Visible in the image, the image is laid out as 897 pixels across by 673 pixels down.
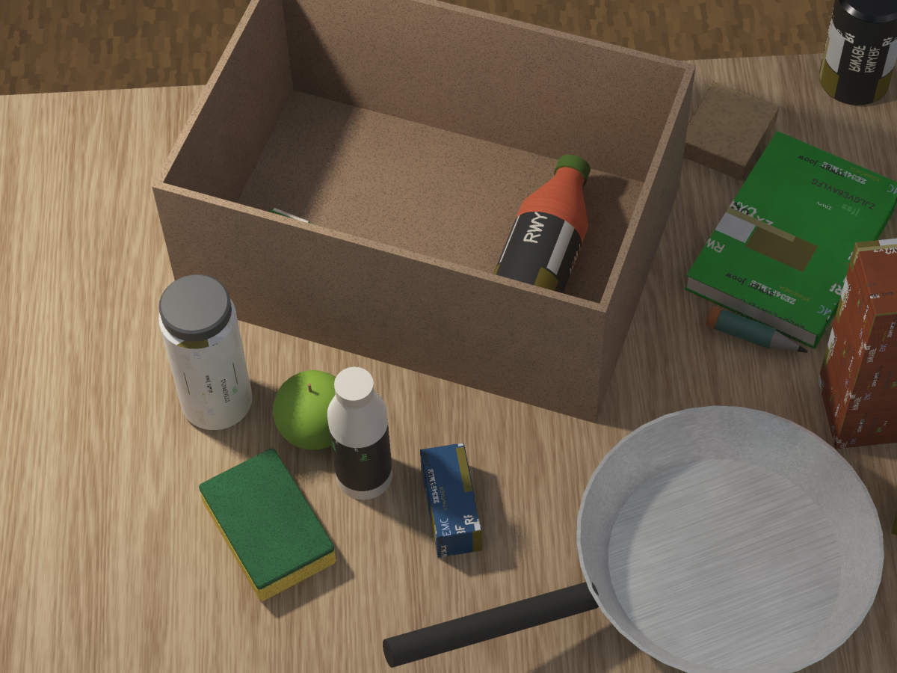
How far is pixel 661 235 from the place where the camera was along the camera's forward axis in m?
1.738

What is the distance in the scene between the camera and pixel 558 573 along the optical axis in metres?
1.572

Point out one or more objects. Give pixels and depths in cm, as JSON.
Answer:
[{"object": "sponge", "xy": [267, 524], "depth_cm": 156.9}, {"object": "marker", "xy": [750, 330], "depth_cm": 167.2}]

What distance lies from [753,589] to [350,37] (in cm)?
60.3

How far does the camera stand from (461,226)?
1.754 m

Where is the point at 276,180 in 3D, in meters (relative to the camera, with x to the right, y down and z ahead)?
(-0.156, -0.142, 1.785)

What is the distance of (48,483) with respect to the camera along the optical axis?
162.5 cm

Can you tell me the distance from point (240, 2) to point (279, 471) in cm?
154.9

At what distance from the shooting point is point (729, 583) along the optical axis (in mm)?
1560

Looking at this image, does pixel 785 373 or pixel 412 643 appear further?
pixel 785 373

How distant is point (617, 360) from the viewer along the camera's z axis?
1.671 m

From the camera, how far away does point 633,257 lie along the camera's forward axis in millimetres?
1580

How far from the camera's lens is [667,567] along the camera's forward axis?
5.147 feet

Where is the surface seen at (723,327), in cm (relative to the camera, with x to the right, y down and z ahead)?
(23.5, -0.7, 168.0)

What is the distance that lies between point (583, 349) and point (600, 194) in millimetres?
256

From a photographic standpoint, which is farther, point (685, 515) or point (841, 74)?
point (841, 74)

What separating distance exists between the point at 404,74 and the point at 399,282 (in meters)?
0.276

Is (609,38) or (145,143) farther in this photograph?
(609,38)
